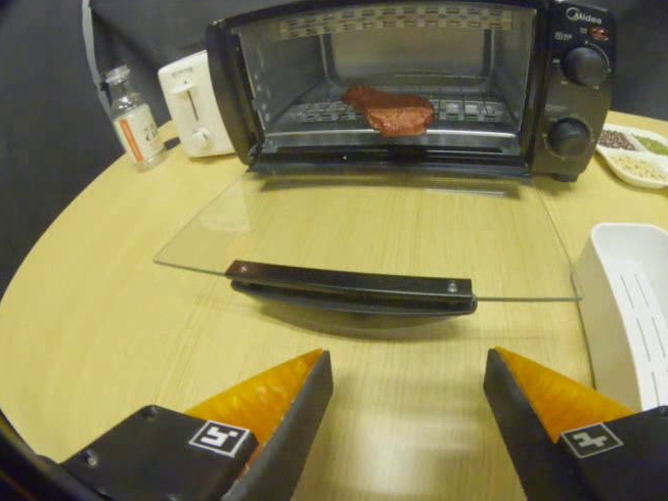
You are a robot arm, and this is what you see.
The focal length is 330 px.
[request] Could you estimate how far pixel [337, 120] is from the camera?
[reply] 33 centimetres
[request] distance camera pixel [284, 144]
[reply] 32 centimetres
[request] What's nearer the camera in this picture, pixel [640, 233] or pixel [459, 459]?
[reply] Pixel [459, 459]
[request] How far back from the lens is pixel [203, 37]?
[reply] 52 centimetres
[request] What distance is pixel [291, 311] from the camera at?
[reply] 22 centimetres
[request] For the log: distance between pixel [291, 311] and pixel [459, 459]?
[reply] 15 centimetres
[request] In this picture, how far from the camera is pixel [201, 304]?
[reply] 24 centimetres
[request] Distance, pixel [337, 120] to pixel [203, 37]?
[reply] 51 centimetres
